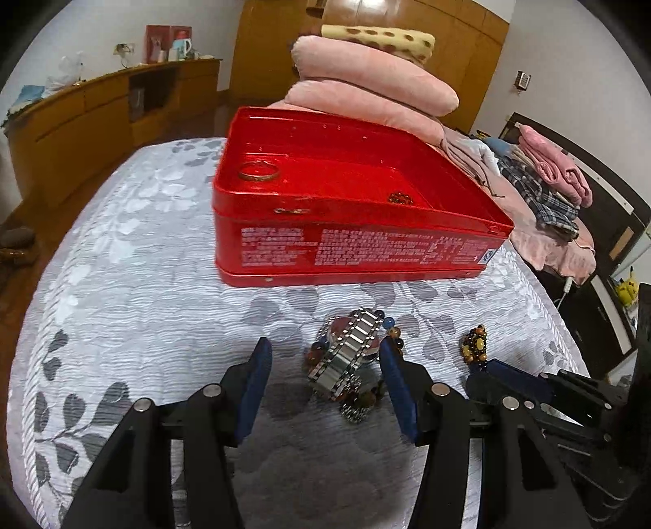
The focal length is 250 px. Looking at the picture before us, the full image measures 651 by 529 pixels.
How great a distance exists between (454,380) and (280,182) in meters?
0.24

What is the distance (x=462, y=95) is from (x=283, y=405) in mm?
3693

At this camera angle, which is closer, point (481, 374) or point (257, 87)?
point (481, 374)

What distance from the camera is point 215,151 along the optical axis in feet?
0.94

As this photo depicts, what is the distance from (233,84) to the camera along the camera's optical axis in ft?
8.93

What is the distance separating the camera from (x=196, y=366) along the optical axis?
0.370 feet

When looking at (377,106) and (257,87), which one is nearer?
(377,106)

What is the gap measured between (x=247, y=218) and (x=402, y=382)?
0.328 feet

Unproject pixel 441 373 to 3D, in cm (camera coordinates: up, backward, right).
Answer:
(-6.2, -14.2, 7.6)

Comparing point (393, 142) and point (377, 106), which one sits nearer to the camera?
point (393, 142)

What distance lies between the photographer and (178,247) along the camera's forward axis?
163 millimetres

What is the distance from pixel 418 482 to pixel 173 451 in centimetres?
12.3

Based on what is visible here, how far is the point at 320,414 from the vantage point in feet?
0.37

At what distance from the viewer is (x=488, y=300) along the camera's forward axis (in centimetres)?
20.0

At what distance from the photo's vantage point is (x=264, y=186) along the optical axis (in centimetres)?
23.9

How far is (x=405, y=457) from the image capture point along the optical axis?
10.2cm

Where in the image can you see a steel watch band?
(346,354)

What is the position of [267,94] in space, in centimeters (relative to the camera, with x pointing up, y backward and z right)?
(265.1, -284.7, -84.3)
